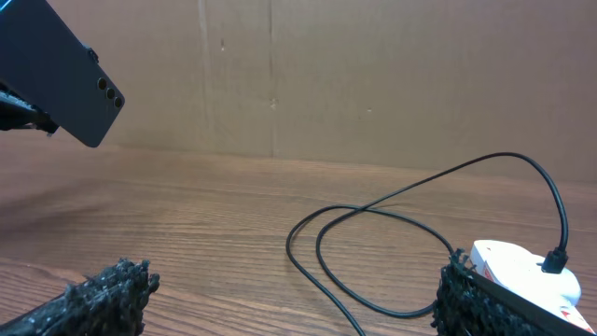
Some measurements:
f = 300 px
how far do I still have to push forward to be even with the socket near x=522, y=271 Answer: The forward distance from the fingertips along the gripper's pointing direction to the socket near x=522, y=271 is 14.0 centimeters.
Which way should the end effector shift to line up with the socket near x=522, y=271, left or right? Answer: To line up with the socket near x=522, y=271, the gripper must shift right.
